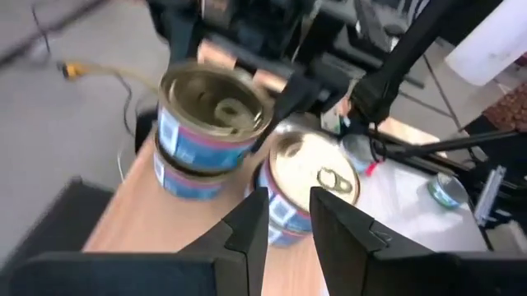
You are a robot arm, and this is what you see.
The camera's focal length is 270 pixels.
Operator: Give me the width of the can near [215, 111], please. Report lengths in metres. A rough figure will do.
Robot: Roughly 0.07 m.
Operator: how far away is the can near [215, 111] from the camera in this shot
Report lengths in metres. A rough figure will do.
Robot: Roughly 0.19 m.
